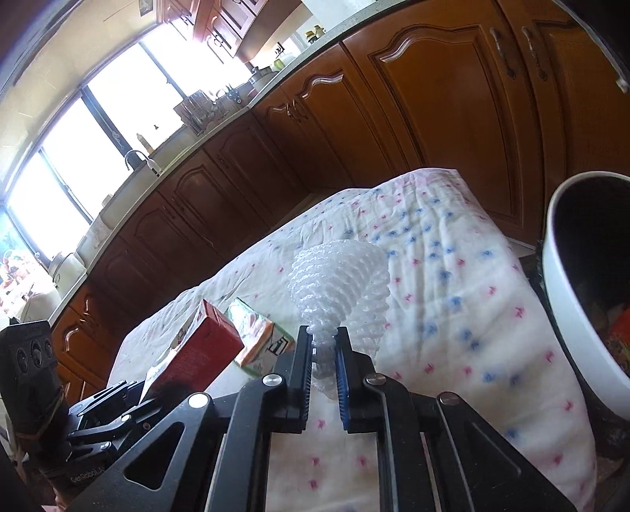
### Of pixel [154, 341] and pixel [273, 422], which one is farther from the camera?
That's pixel [154, 341].

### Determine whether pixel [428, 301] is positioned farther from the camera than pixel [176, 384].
Yes

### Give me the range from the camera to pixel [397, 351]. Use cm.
15.0 cm or so.

